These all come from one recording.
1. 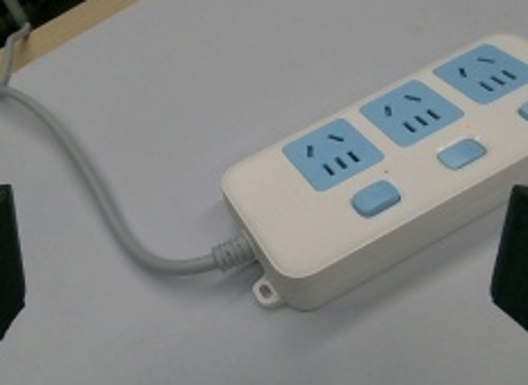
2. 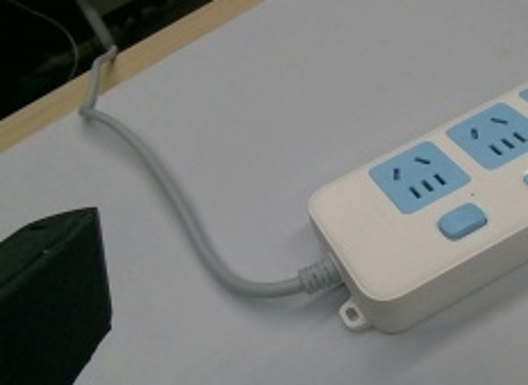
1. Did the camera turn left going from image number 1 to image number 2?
Yes.
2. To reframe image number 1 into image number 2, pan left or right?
Left.
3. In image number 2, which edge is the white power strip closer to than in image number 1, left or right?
Right.
